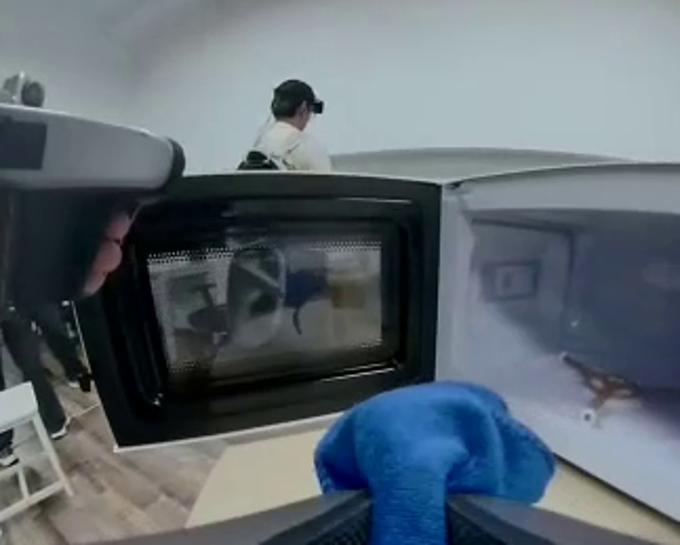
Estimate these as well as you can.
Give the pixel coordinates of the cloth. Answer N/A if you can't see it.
column 428, row 455
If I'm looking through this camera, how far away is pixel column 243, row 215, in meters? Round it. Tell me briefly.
Around 0.28 meters.
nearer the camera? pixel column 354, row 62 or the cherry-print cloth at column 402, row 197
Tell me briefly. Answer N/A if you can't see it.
N/A
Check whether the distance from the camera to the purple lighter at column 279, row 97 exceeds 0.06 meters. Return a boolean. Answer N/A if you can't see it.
N/A
